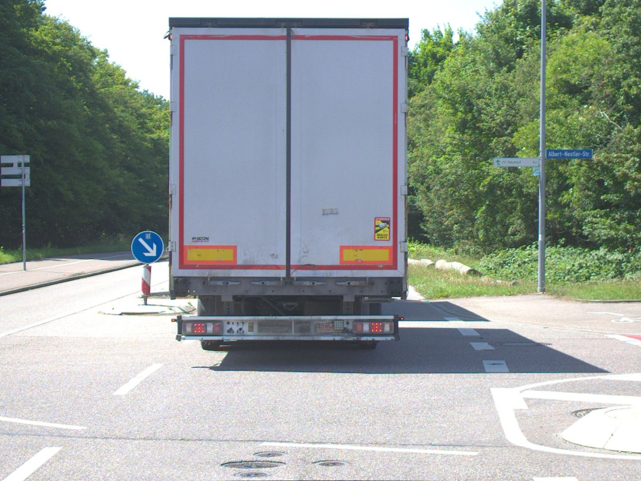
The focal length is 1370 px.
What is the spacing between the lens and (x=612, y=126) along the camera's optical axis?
39.3 metres

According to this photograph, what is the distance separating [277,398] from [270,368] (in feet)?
8.62

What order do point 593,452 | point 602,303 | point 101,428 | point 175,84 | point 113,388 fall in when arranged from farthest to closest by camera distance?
point 602,303
point 175,84
point 113,388
point 101,428
point 593,452

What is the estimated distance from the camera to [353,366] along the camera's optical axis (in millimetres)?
14970

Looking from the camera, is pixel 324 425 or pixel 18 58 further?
pixel 18 58

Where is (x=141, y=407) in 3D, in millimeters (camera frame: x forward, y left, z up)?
(11639, 1517, -1409)

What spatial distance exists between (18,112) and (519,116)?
2713 centimetres

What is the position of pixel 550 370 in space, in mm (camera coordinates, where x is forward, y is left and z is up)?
(14820, -2479, -1393)

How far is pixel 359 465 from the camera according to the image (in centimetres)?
881

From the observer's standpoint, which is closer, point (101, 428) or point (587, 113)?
point (101, 428)

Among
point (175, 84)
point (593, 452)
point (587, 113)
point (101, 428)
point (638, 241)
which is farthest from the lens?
point (587, 113)

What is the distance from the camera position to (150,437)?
32.8 ft

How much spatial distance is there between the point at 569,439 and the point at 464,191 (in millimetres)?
52557

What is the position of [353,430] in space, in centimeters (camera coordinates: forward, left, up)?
(1034, -25, -142)

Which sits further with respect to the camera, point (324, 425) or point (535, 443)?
point (324, 425)

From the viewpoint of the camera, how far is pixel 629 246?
33.9 metres

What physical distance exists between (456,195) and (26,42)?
2697cm

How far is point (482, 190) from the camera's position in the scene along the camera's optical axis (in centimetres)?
6160

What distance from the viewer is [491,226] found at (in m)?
57.3

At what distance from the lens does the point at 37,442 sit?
32.2 feet

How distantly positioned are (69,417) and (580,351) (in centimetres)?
818

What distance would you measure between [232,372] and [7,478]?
6.25 metres

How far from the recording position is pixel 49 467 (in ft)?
28.6
